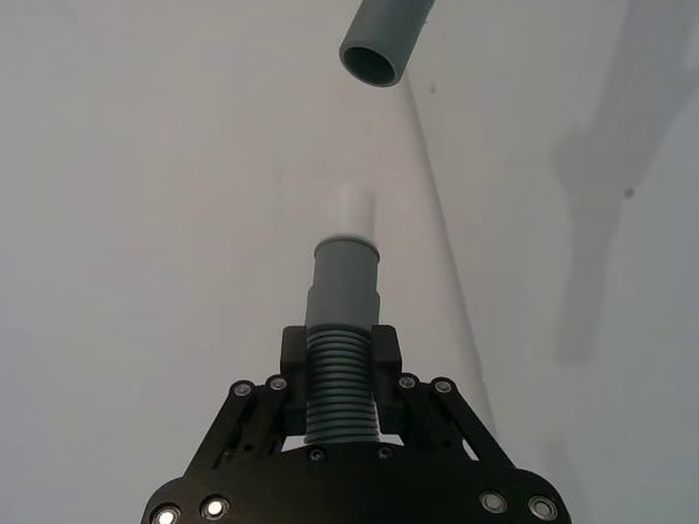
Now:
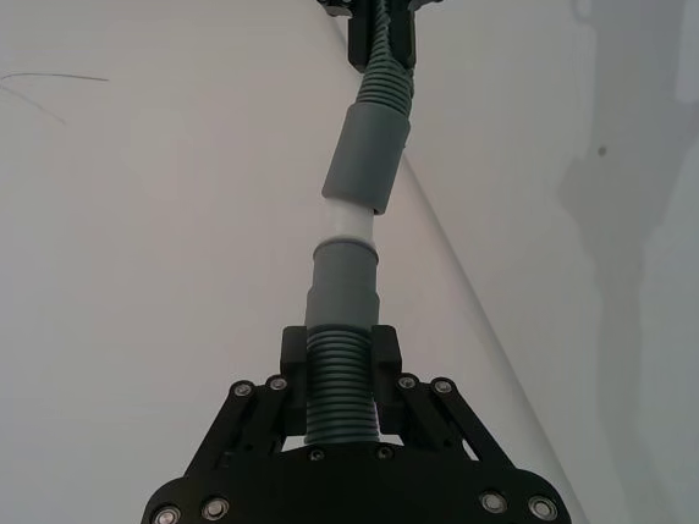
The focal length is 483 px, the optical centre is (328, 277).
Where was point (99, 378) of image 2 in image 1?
[74, 279]
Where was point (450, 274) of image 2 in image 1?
[448, 275]
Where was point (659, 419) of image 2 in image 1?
[606, 476]
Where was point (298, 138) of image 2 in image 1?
[340, 94]
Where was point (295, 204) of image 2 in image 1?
[317, 161]
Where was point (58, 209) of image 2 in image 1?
[74, 93]
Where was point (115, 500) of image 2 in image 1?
[60, 403]
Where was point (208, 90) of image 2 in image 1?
[262, 15]
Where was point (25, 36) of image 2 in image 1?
out of view
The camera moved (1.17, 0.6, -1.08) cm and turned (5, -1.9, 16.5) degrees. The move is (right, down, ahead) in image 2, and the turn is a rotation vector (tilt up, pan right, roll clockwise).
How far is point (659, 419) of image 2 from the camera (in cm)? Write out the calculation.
Same point in image 1: (606, 476)
Lens distortion: small
Corrected for the turn = (606, 476) rotated by (-5, 1.9, -16.5) degrees = (692, 435)
Disparity in x = 692 - 659 = 33 px
Pixels from centre = 692 - 328 = 364 px
Depth = (focal length * move right - pixels from centre * move ahead) / disparity = (483 * 1.17 - 364 * (-1.08)) / 33 = (565.11 - (-393.12)) / 33 = 958.23 / 33 = 29.0 cm
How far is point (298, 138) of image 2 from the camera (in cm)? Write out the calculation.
Same point in image 1: (340, 94)
Lens distortion: small
Corrected for the turn = (340, 94) rotated by (-5, 1.9, -16.5) degrees = (310, 142)
Disparity in x = 310 - 298 = 12 px
Pixels from centre = 310 - 328 = -18 px
Depth = (focal length * move right - pixels from centre * move ahead) / disparity = (483 * 1.17 - (-18) * (-1.08)) / 12 = (565.11 - 19.44) / 12 = 545.67 / 12 = 45.5 cm
